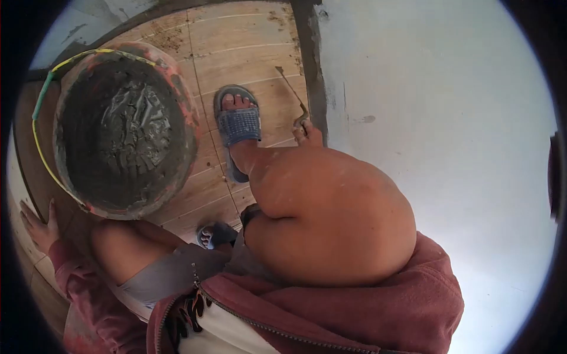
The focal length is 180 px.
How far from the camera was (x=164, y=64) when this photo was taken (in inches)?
6.56

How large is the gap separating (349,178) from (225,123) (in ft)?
1.161

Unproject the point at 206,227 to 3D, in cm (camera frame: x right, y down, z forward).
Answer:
(-24.5, 15.4, 51.2)

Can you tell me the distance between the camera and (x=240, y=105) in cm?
41.2

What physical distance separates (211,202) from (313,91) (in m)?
0.455

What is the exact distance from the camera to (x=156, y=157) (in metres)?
0.320

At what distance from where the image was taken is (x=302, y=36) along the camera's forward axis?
0.433 meters

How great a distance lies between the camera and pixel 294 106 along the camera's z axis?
0.521 m

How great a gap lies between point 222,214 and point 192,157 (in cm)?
32.4

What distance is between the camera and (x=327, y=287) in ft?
0.418

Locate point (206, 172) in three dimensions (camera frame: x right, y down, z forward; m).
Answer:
(-0.220, -0.015, 0.471)

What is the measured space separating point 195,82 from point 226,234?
1.526 ft

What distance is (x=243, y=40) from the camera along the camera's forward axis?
368 millimetres

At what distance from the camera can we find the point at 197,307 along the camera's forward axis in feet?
0.477

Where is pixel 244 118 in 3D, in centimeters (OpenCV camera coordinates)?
(-9.7, -14.1, 40.8)

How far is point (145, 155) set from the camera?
1.011 feet
